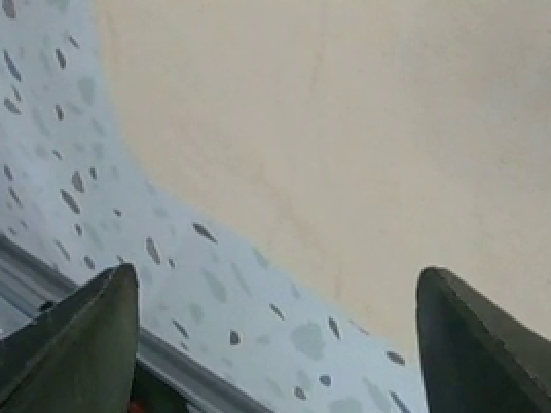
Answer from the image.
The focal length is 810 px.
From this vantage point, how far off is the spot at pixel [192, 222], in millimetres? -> 427 millimetres
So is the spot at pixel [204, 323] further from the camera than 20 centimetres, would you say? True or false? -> true
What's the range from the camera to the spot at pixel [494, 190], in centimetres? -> 24.7 centimetres
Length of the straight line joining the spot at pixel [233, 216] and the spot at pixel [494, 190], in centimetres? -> 15.6 centimetres
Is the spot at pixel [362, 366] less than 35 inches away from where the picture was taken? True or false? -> true
